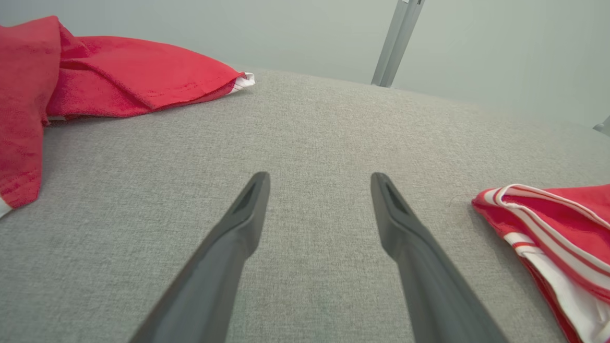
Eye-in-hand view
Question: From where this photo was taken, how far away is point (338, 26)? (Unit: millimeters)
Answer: 652 millimeters

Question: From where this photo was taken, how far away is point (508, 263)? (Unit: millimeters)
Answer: 183 millimeters

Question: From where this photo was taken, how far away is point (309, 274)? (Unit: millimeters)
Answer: 157 millimeters

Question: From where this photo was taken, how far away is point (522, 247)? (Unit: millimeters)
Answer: 173 millimeters

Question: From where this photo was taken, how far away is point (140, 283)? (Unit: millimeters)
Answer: 140 millimeters

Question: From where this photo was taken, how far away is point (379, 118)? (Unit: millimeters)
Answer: 304 millimeters

